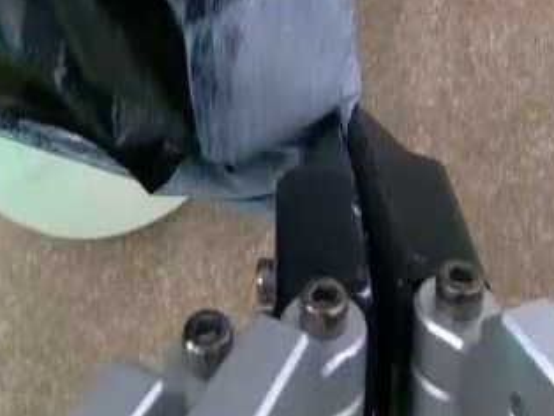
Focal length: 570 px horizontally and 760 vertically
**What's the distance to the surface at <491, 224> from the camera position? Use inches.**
13.1

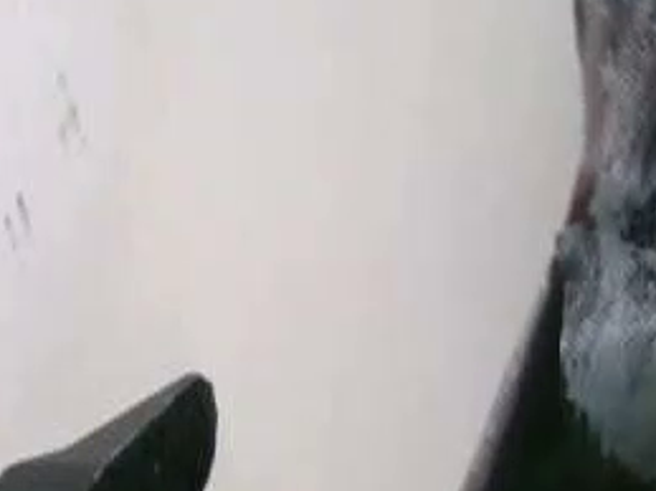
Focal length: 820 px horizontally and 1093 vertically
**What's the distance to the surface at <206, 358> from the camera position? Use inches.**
14.5

